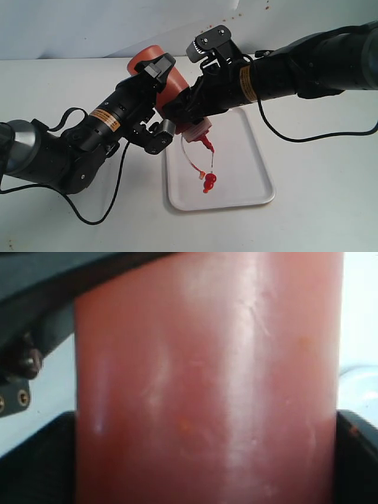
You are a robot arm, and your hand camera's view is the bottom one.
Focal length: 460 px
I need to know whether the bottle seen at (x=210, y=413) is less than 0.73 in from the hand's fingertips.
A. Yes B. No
B.
